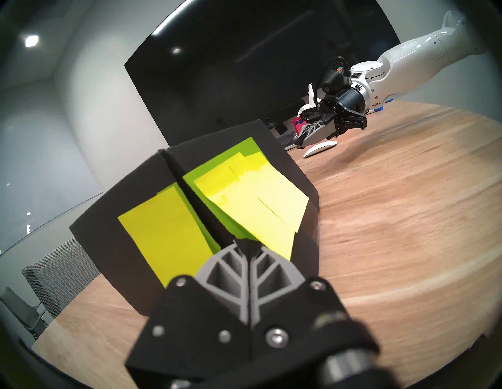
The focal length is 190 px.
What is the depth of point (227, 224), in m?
0.120
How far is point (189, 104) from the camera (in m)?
1.277
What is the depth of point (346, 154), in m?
0.439
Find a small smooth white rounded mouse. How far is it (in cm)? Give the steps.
Position in the image: (326, 145)
Edge pixels: (303, 154), (336, 141)
Span in the image = √((336 - 303)² + (154 - 141)²) = 35 px
True span ≈ 10.3 cm
Depth = focal length × true span / span in the image = 190 × 10.3 / 35 = 55.9 cm
